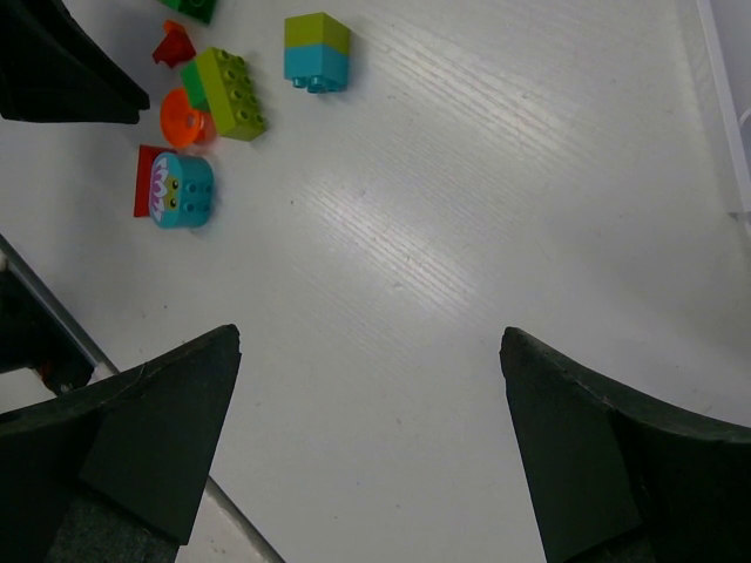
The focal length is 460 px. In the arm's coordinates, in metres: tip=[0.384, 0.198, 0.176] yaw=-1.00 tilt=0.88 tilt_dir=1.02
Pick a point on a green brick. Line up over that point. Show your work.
Green brick: pixel (319, 28)
Going straight down, the gripper lands at: (498, 283)
Gap right in the picture ≈ -0.108 m
Gap up in the picture ≈ 0.161 m
Picture right, in the arm's axes = (cos(yaw), sin(yaw)) = (cos(-1.00), sin(-1.00)) = (0.540, -0.841)
Picture up, in the arm's axes = (-sin(yaw), cos(yaw)) = (0.841, 0.540)
Move = gap right · picture right + gap up · picture up = -0.108 · (0.540, -0.841) + 0.161 · (0.841, 0.540) = (0.077, 0.178) m
Target = tip + move = (0.384, 0.198) + (0.077, 0.178) = (0.461, 0.376) m
Distance to move = √(0.077² + 0.178²) = 0.194 m
Lined up before moving (within 0.02 m)? 0.194 ≥ 0.02, so no
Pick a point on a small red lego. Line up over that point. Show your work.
Small red lego: pixel (176, 49)
Going straight down, the gripper lands at: (498, 283)
Gap right in the picture ≈ -0.265 m
Gap up in the picture ≈ 0.182 m
Picture right, in the arm's axes = (cos(yaw), sin(yaw)) = (cos(-1.00), sin(-1.00)) = (0.540, -0.841)
Picture up, in the arm's axes = (-sin(yaw), cos(yaw)) = (0.841, 0.540)
Move = gap right · picture right + gap up · picture up = -0.265 · (0.540, -0.841) + 0.182 · (0.841, 0.540) = (0.010, 0.321) m
Target = tip + move = (0.384, 0.198) + (0.010, 0.321) = (0.394, 0.519) m
Distance to move = √(0.010² + 0.321²) = 0.321 m
Lined up before moving (within 0.02 m)? 0.321 ≥ 0.02, so no
